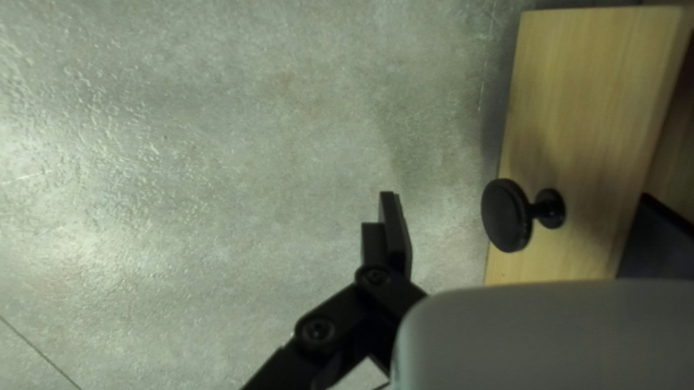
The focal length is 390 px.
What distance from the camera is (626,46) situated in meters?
0.123

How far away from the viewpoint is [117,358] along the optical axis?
196 millimetres

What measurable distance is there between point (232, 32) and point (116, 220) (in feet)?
0.311

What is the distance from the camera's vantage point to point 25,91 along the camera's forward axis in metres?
0.142

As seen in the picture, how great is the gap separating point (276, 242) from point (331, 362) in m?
0.104

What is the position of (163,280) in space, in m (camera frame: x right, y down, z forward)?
(-0.088, 0.041, 0.185)

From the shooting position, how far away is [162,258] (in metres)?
0.181

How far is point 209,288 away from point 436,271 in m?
0.124

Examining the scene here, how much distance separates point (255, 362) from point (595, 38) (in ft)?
0.723

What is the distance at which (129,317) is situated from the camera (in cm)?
18.9

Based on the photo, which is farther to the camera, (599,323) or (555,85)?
(555,85)

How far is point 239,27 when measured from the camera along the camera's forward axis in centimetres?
15.1

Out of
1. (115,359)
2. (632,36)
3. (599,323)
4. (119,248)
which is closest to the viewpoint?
(599,323)

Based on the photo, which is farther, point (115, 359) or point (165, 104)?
point (115, 359)

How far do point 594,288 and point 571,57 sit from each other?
99 millimetres

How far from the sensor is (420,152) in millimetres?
191

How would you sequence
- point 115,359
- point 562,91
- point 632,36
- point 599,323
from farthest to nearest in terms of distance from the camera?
point 115,359
point 562,91
point 632,36
point 599,323

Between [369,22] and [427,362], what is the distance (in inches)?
5.44

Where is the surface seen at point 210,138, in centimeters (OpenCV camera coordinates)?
(-5.8, -2.4, 16.5)

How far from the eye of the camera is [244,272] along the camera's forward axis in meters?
0.194

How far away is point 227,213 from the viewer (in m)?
0.180

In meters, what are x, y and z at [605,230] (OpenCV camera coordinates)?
(0.094, 0.013, 0.140)

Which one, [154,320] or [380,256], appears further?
[154,320]
